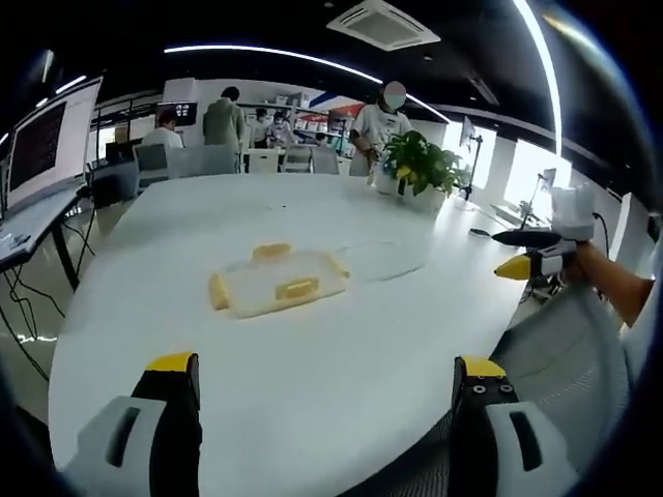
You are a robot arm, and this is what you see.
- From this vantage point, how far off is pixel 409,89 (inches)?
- Estimated at 179.2 in.
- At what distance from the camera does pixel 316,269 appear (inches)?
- Maybe 13.8 in.
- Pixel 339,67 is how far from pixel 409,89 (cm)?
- It comes to 208.4 cm.
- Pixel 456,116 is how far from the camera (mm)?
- Its depth is about 4759 mm.
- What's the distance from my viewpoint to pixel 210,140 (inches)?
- The depth is 80.4 in.
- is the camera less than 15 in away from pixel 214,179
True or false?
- false
